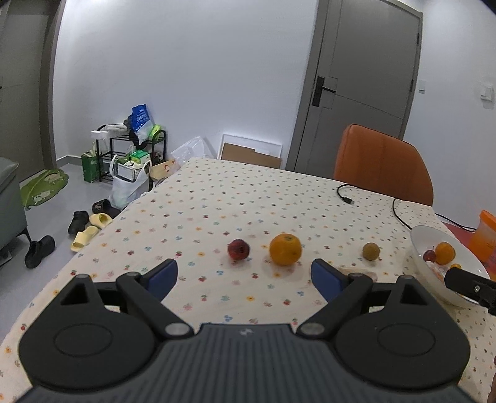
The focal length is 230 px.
Query: Were the wrist camera rolled upside down about its lens axis, would the small red fruit located at <238, 250> show up to the left or right of the brown-green kiwi?
[A] right
[B] left
Result: A
Query: To stack the small red fruit located at <238, 250> on top of the brown-green kiwi, which way across the picture must the small red fruit located at <238, 250> be moved, left or right?
[A] left
[B] right
Result: B
